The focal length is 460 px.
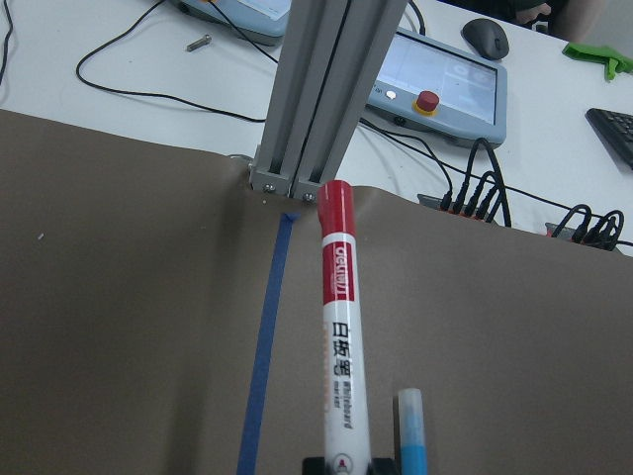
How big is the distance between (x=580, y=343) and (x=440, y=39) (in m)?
0.667

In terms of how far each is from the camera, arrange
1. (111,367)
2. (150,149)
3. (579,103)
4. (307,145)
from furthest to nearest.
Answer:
(579,103) > (150,149) > (307,145) > (111,367)

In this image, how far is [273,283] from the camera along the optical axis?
33.6 cm

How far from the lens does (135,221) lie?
1.109 ft

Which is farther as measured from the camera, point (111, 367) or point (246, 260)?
point (246, 260)

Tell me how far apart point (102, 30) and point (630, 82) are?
39.71 inches

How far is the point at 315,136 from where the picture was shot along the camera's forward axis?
0.329 meters

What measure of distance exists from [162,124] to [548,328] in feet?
1.526

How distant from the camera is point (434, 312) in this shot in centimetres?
35.7

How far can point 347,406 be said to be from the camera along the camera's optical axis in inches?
6.17

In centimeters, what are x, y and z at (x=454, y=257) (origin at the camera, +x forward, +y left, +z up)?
(39.6, -11.9, -1.6)

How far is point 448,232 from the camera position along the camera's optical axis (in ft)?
1.352

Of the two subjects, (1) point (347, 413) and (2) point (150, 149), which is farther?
(2) point (150, 149)

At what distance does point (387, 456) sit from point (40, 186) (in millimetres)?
305

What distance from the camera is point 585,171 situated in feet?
2.351

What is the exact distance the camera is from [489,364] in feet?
1.121

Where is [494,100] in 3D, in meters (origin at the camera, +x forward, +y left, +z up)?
(0.707, -0.273, 0.214)

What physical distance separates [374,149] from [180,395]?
17.22 inches

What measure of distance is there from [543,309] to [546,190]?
13.24 inches

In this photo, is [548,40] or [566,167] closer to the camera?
[566,167]

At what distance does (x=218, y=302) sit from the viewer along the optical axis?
316mm

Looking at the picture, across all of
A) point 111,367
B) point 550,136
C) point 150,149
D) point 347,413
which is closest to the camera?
point 347,413

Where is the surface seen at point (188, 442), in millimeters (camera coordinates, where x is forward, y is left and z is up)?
(261, 73, -116)
